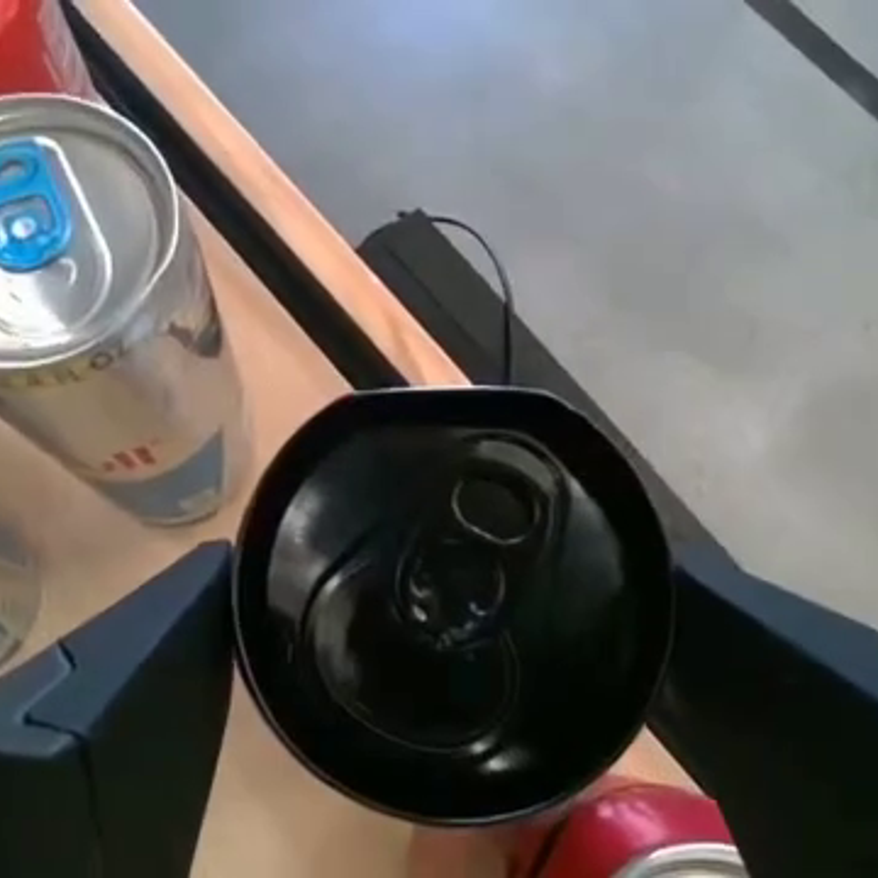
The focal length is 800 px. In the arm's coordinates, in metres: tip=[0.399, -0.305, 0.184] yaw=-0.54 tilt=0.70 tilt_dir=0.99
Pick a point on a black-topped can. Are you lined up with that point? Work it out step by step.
Black-topped can: at (452, 601)
Going straight down, the gripper lands at: (467, 580)
Gap right in the image ≈ -0.003 m
Gap up in the image ≈ -0.004 m
Image right, in the arm's axes = (cos(yaw), sin(yaw)) = (cos(-0.54), sin(-0.54)) = (0.858, -0.514)
Image up, in the arm's axes = (-sin(yaw), cos(yaw)) = (0.514, 0.858)
Move = gap right * image right + gap up * image up = -0.003 * (0.858, -0.514) + (-0.004) * (0.514, 0.858) = (-0.005, -0.002) m
Target = tip + move = (0.399, -0.305) + (-0.005, -0.002) = (0.394, -0.307) m
Length of the move = sqrt((-0.005)^2 + (-0.002)^2) = 0.005 m
Lined up (within 0.02 m)? 0.005 < 0.02, so yes
